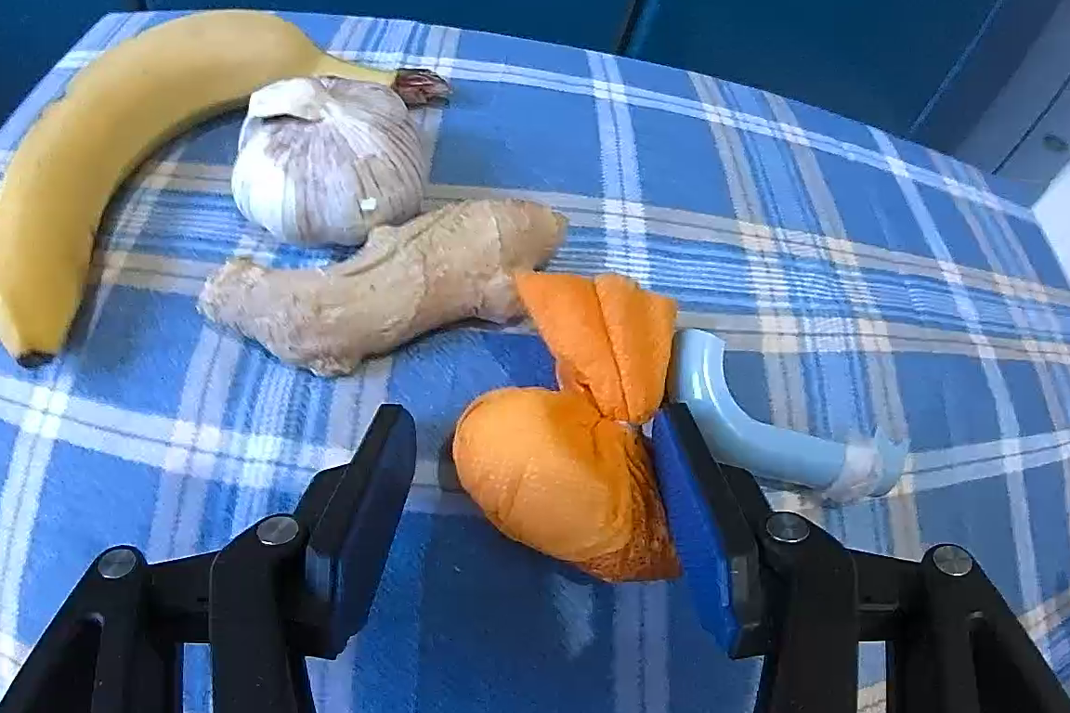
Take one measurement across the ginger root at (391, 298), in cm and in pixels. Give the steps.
Physical span ≈ 2.8 cm
Edge pixels: (374, 229), (402, 343)
Apparent span = √((402 − 374)² + (343 − 229)²) = 117 px
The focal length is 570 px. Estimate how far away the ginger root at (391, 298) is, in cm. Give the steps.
Depth = focal length × physical span / apparent span = 570 × 2.8 / 117 = 13.6 cm
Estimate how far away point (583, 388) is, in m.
0.12
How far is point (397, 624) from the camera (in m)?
0.10
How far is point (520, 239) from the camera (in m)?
0.14
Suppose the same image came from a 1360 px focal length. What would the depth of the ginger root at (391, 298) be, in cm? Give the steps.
Depth = focal length × physical span / apparent span = 1360 × 2.8 / 117 = 32.5 cm
